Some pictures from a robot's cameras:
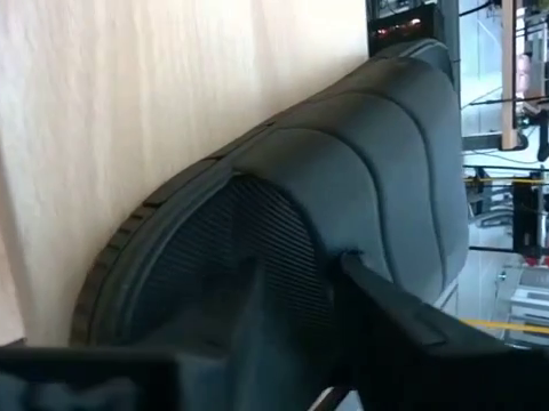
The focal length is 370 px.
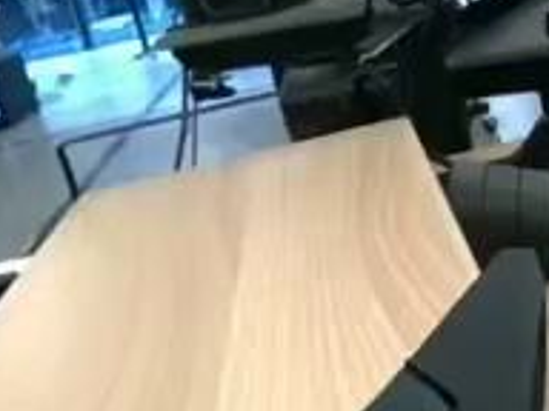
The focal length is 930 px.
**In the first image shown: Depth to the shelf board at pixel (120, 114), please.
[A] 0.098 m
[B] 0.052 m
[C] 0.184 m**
A

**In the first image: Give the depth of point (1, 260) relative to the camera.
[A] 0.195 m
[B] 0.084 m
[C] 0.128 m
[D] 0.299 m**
A

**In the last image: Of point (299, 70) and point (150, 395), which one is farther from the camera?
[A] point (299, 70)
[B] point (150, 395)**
A

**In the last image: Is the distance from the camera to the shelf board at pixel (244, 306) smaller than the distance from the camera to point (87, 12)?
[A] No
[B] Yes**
B

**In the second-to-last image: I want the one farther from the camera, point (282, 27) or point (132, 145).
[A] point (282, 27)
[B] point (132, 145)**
A

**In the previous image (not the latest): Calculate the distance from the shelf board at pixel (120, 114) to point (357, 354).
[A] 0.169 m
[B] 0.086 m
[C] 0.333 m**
B

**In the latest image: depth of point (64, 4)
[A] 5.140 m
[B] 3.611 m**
A

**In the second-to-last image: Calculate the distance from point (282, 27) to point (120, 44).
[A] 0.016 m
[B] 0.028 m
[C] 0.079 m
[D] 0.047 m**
C

